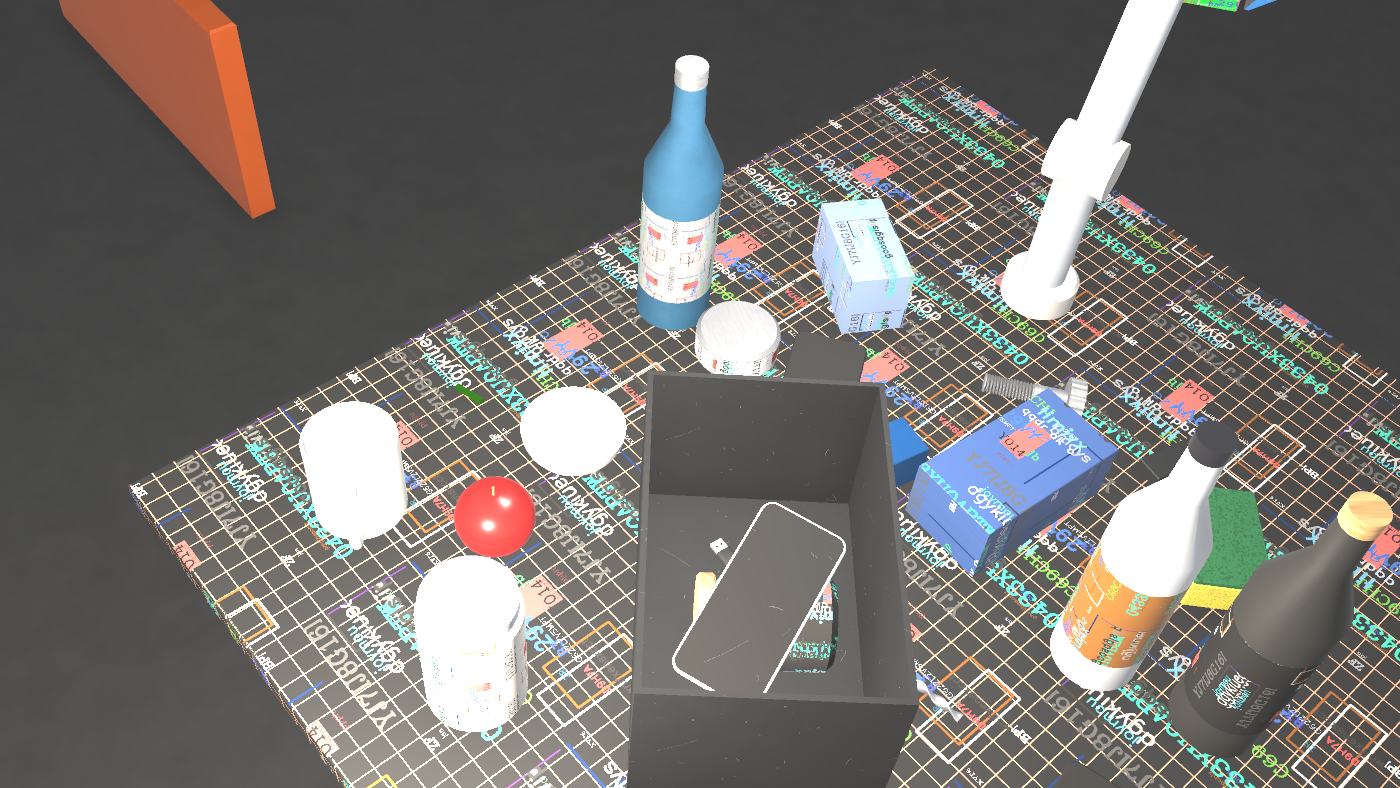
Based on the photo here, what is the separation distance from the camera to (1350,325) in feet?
7.854

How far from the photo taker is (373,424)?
1.212m

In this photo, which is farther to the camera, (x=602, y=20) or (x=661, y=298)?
(x=602, y=20)

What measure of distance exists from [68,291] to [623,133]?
3.317ft

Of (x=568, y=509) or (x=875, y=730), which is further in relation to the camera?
(x=568, y=509)

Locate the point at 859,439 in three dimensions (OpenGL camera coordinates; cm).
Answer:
(14.0, -4.0, -120.3)

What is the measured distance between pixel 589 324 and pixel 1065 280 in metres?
0.506

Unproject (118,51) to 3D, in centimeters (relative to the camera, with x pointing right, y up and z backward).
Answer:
(-106.9, 63.0, -251.1)

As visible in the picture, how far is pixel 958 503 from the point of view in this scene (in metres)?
1.202

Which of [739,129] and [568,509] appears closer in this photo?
[568,509]

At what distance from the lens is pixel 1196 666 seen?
3.646ft

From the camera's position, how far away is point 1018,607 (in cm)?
121.8

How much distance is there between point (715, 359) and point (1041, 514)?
346 millimetres

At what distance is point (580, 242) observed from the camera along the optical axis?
2.387 meters

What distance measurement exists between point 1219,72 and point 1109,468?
1.891 metres

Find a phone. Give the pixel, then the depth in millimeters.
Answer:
(760, 603), 1091 millimeters

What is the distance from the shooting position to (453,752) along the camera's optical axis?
3.574 feet

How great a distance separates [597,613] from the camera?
118.2 cm

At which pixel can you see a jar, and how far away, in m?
(472, 643), 0.998 m
